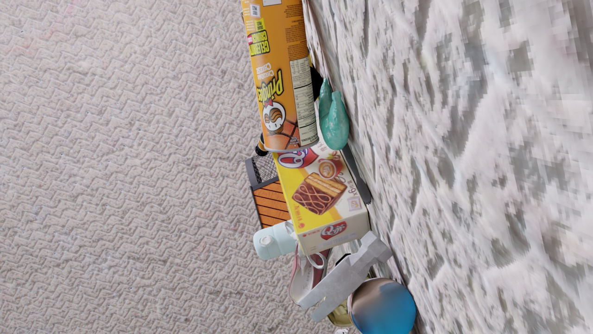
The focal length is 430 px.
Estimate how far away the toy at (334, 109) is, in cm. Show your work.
Endpoints: (327, 78), (334, 150)
True span ≈ 9.2 cm
Span in pixels = √((334 - 327)² + (150 - 78)²) = 72 px
Distance from the camera = focal length × true span / span in pixels = 430 × 9.2 / 72 = 54.9 cm
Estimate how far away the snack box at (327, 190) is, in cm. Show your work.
Endpoints: (306, 148), (339, 245)
True span ≈ 16.7 cm
Span in pixels = √((339 - 306)² + (245 - 148)²) = 102 px
Distance from the camera = focal length × true span / span in pixels = 430 × 16.7 / 102 = 70.4 cm
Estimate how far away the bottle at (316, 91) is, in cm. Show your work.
Endpoints: (320, 74), (259, 156)
True span ≈ 15.9 cm
Span in pixels = √((320 - 259)² + (156 - 74)²) = 102 px
Distance from the camera = focal length × true span / span in pixels = 430 × 15.9 / 102 = 67.0 cm
